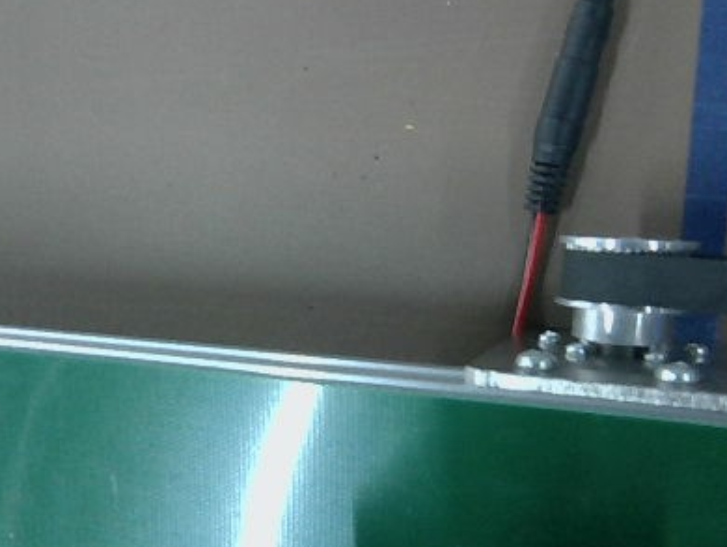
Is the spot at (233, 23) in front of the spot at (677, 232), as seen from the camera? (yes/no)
No.

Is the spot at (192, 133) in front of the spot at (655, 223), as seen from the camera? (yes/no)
No.

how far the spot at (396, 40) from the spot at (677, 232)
0.086 m.

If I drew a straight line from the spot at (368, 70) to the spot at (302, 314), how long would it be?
0.068 m.

